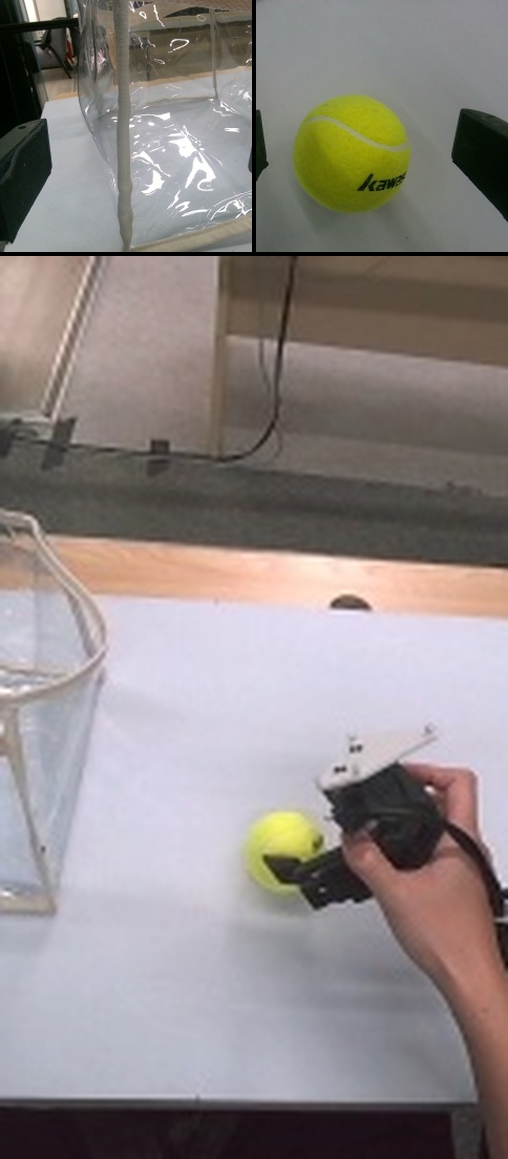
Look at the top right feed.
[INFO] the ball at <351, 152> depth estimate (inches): 4.0
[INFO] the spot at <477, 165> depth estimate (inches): 3.7
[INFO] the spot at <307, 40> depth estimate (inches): 7.8
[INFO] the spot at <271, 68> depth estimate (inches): 7.2
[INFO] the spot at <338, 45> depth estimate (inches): 7.9
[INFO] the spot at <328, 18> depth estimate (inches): 8.3
